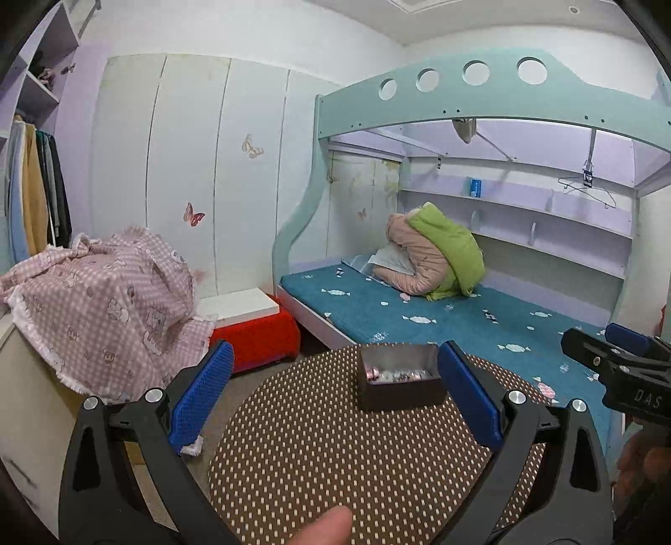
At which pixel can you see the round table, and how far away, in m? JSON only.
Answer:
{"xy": [336, 461], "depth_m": 0.264}

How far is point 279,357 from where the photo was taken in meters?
1.398

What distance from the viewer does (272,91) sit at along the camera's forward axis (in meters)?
1.259

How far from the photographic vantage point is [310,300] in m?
1.376

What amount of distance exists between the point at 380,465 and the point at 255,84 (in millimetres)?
1723

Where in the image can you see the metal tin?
(401, 380)

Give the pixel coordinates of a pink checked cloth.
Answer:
(105, 302)

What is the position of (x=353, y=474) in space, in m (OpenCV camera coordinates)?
(0.022, 0.255, 0.244)

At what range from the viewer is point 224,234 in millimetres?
1374

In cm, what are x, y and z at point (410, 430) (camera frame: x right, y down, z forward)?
(10.9, 23.7, 31.4)

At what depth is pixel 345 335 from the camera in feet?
3.681

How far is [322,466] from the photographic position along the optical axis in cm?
25.6

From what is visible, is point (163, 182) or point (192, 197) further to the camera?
point (192, 197)

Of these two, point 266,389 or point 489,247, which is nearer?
point 266,389

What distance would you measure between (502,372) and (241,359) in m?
1.211

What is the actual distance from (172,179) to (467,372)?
1458 millimetres

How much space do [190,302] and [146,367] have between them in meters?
0.542

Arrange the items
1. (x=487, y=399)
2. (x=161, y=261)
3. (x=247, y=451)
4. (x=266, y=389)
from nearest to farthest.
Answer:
(x=487, y=399), (x=247, y=451), (x=266, y=389), (x=161, y=261)

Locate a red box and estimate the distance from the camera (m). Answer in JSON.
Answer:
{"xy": [256, 338], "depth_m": 1.273}

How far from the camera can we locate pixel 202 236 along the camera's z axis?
1.295 m

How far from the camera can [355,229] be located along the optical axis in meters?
1.948
